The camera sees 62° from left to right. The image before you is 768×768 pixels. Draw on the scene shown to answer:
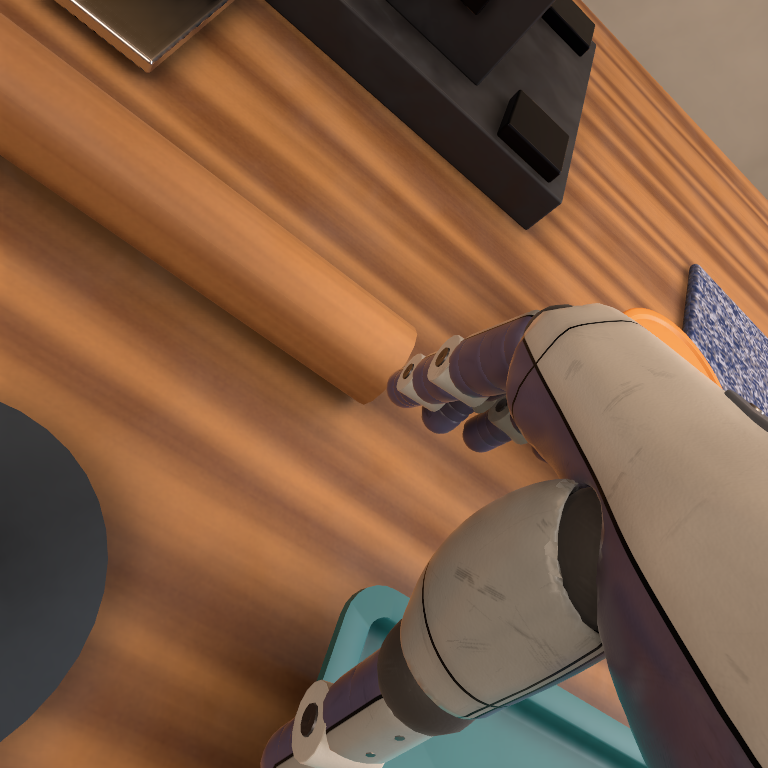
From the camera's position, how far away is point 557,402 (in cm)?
11.4

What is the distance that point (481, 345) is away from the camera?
162 mm

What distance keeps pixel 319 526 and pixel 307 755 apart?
0.449ft

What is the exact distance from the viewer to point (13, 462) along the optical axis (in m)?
0.20

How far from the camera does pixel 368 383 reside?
0.910 ft

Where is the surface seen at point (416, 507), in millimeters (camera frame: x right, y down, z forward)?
(16, 59, 303)

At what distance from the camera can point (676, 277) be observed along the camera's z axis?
0.57 m

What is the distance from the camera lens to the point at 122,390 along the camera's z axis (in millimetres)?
244

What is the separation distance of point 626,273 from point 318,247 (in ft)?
0.98

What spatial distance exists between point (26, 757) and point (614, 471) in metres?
0.19

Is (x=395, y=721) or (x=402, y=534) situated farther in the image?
(x=402, y=534)

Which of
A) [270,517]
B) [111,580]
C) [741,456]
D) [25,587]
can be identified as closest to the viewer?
[741,456]

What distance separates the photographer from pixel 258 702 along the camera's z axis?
0.747ft

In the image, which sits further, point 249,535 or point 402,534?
point 402,534

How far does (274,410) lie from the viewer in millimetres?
279

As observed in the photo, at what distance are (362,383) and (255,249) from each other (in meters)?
0.07

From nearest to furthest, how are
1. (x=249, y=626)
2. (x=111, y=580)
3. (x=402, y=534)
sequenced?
(x=111, y=580), (x=249, y=626), (x=402, y=534)

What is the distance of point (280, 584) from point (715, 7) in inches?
88.94

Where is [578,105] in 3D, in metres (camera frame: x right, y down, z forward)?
(0.156, -0.224, 0.508)

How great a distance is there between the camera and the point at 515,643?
3.82 inches

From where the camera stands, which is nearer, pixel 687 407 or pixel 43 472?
pixel 687 407

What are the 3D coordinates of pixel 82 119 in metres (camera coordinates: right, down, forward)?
(-0.110, -0.097, 0.231)

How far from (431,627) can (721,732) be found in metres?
0.05
